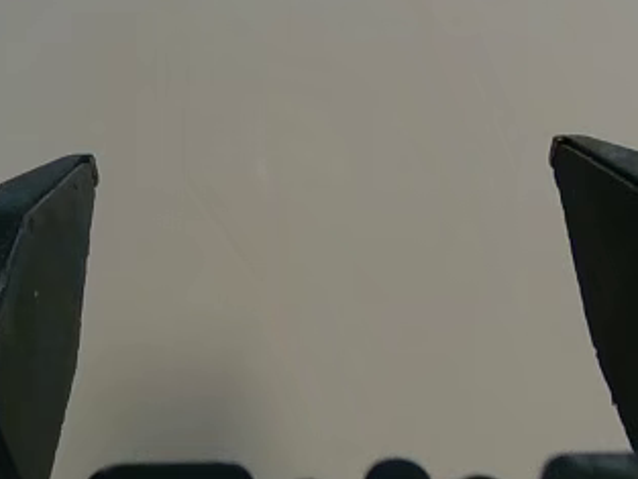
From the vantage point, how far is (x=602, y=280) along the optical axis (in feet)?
0.37

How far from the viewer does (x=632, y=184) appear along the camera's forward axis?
10.5 centimetres

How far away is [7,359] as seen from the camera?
0.288 ft

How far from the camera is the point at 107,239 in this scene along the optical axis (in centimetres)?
26.7

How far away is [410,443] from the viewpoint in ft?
0.70

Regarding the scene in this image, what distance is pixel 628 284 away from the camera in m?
0.10

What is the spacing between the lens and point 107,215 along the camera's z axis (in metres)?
0.28

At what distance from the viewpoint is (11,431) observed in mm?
87

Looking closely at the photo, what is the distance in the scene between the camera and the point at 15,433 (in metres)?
0.09
